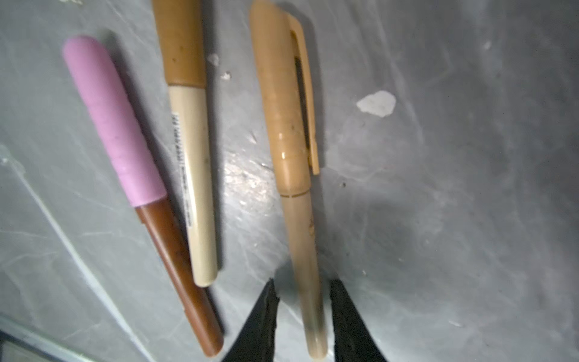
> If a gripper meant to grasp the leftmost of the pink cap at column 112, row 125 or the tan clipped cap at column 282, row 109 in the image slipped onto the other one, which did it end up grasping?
the tan clipped cap
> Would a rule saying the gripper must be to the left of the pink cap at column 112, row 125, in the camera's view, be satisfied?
no
